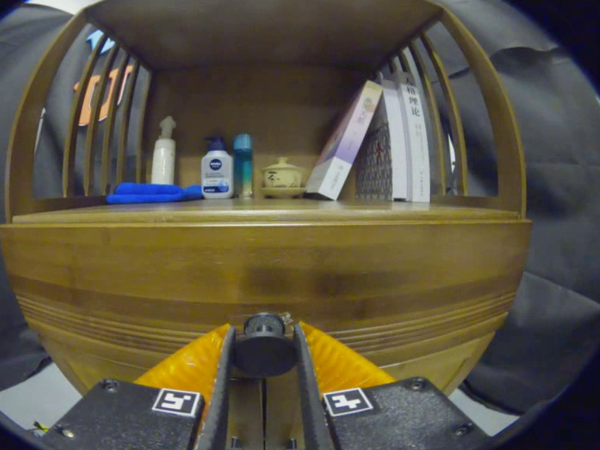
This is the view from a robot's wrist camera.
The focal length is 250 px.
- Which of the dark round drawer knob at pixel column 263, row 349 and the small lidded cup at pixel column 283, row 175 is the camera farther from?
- the small lidded cup
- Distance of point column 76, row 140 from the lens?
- approx. 0.219 meters
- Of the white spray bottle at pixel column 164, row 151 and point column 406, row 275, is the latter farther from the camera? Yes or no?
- no
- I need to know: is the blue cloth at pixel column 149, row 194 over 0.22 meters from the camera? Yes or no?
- yes
